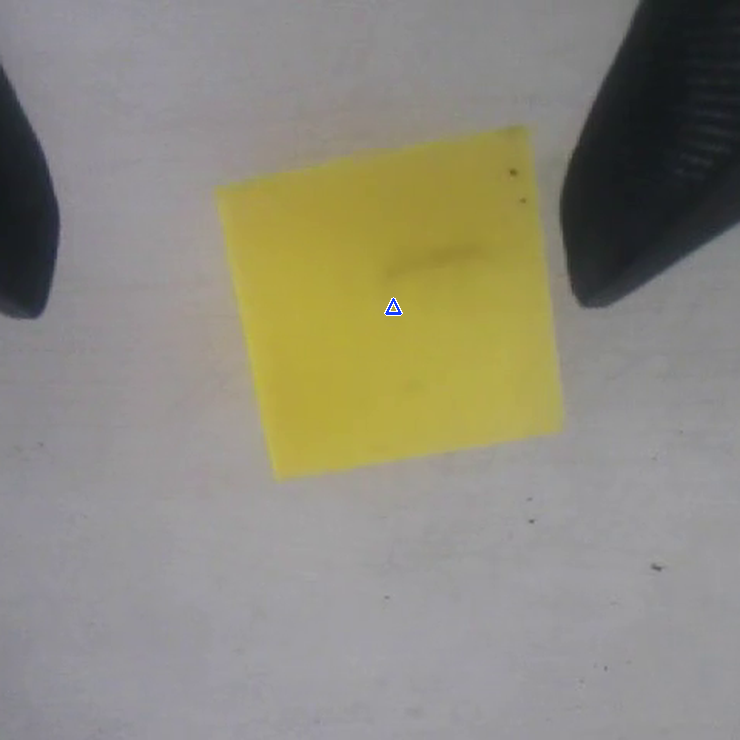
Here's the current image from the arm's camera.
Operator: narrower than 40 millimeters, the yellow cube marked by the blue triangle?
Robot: No.
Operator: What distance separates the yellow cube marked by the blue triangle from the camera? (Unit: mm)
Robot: About 152 millimeters.
